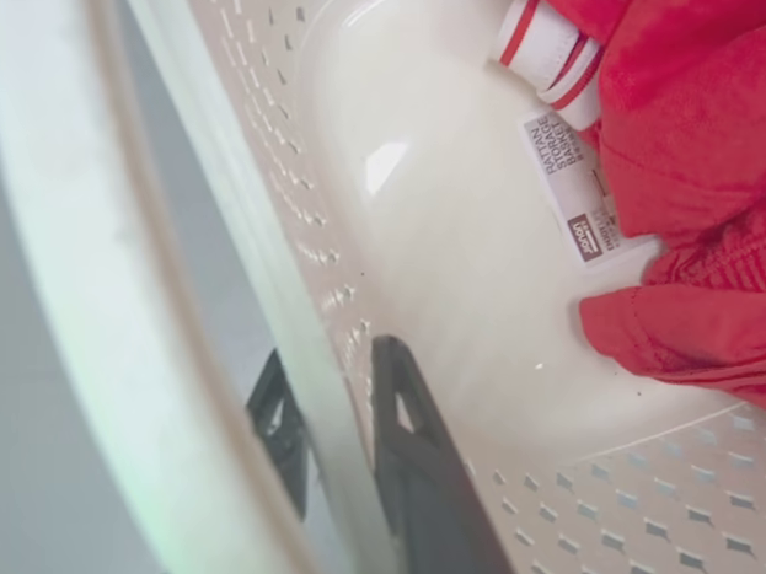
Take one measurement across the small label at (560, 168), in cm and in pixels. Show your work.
Physical size ≈ 6.9 cm
Opposite edges: (526, 116), (619, 255)
Size in the image = √((619 - 526)² + (255 - 116)²) = 167 px
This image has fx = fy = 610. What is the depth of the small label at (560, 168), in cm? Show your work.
Distance = focal length · physical size / size in the image = 610 · 6.9 / 167 = 25.2 cm
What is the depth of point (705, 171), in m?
0.191
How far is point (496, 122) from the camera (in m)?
0.253
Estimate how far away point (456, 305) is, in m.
0.258
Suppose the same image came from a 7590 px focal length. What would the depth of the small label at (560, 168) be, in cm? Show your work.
Distance = focal length · physical size / size in the image = 7590 · 6.9 / 167 = 313.6 cm
